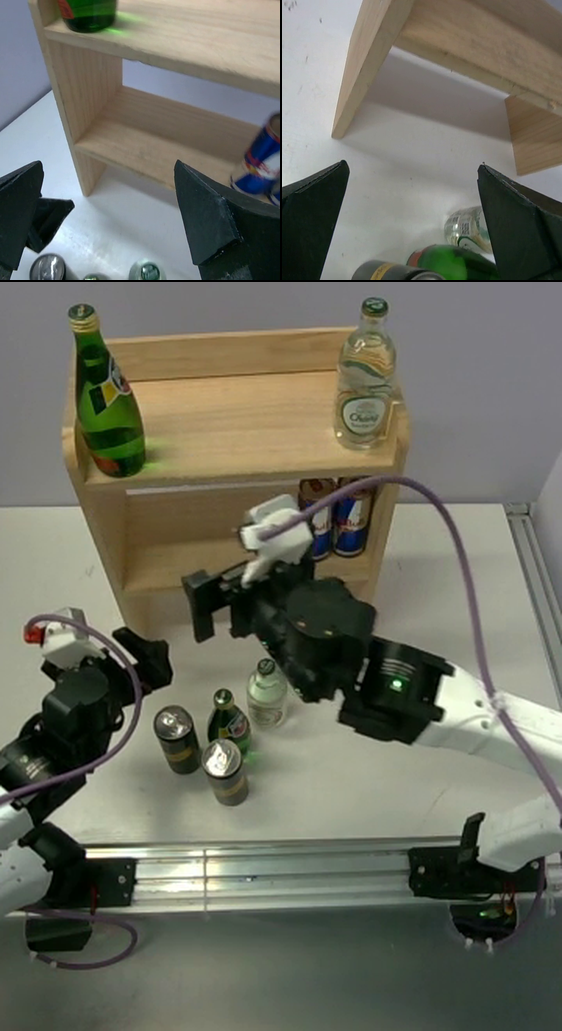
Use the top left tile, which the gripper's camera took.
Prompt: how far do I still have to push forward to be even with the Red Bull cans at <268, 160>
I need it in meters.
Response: 0.075 meters.

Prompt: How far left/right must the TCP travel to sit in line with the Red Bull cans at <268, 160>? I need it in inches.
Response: Right: 7.4 inches.

